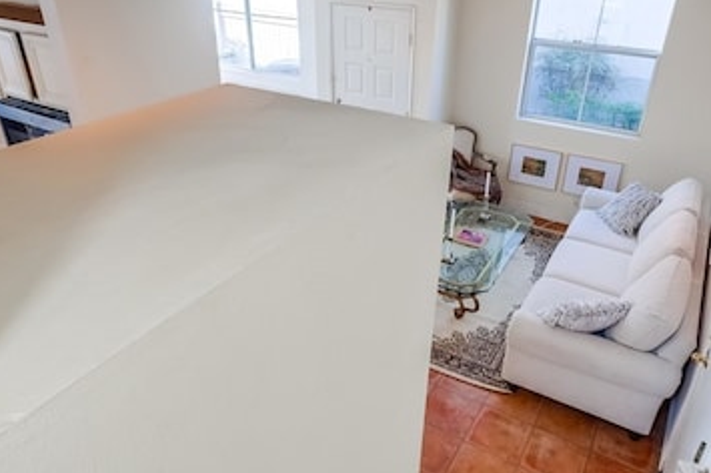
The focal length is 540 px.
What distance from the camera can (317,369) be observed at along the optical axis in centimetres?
117

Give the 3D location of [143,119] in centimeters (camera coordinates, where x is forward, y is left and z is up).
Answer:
(138, 54, 30)

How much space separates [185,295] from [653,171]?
5.37 meters

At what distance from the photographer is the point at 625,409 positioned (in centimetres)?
318

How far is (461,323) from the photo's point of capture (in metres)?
4.13

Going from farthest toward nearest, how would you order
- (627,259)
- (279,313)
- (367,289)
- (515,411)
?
(627,259), (515,411), (367,289), (279,313)

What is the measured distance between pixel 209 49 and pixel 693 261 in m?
3.39

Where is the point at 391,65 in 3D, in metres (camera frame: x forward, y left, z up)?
(5.41, -0.36, 1.72)

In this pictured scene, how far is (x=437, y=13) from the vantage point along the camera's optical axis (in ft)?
16.2

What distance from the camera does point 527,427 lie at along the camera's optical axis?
3.36 metres

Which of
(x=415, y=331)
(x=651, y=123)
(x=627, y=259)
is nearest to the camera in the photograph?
(x=415, y=331)

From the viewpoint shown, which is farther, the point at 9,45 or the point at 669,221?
the point at 669,221

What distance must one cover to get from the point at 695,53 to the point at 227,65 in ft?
16.8

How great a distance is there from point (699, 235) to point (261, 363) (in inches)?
161

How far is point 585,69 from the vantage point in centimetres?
517

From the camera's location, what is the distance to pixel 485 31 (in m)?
5.39

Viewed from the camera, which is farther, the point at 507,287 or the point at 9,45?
the point at 507,287

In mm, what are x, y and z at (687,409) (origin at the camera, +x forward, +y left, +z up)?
(2757, -1695, -882)

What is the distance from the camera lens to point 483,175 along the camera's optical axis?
567cm

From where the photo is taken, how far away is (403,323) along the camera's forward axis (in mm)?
1545

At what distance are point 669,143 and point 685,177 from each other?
36 cm

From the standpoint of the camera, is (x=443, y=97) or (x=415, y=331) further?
(x=443, y=97)

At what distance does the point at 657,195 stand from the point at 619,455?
243cm
